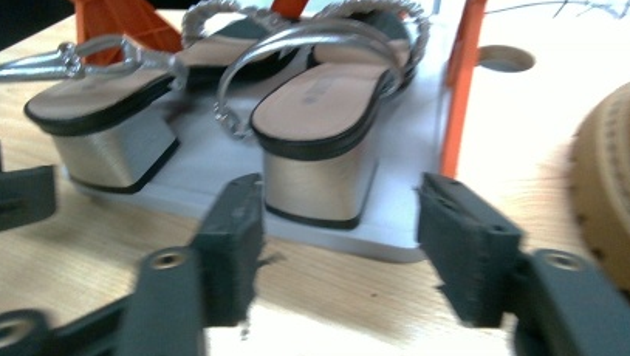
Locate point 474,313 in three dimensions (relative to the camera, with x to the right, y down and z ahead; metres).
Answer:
(0.035, 0.030, 0.074)

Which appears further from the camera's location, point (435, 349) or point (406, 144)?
point (406, 144)

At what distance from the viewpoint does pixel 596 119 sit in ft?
0.55

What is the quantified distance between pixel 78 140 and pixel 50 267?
2.77 inches

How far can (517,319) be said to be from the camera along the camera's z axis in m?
0.07

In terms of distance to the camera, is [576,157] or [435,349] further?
[576,157]

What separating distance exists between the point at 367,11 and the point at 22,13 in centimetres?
120.2

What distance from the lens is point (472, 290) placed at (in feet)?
0.24

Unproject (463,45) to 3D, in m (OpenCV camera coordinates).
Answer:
(0.068, -0.060, 0.154)

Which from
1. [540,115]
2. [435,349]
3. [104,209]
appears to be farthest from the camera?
[540,115]

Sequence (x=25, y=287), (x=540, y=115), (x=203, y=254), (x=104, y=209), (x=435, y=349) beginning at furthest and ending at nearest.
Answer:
(x=540, y=115) → (x=104, y=209) → (x=25, y=287) → (x=435, y=349) → (x=203, y=254)

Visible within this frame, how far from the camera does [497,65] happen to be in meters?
0.28

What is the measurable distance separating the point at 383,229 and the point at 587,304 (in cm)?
10.7

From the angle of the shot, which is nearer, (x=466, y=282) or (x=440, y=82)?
(x=466, y=282)

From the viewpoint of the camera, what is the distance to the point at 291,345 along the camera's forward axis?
0.14 m

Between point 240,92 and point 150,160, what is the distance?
0.311 ft

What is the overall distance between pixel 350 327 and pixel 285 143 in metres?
0.08

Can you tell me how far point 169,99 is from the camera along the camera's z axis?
266 millimetres

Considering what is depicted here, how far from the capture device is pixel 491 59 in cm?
28.9

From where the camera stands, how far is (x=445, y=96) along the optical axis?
231 mm

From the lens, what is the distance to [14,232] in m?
0.20

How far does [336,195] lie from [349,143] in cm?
2.6

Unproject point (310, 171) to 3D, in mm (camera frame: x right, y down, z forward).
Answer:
(-2, -3, 147)
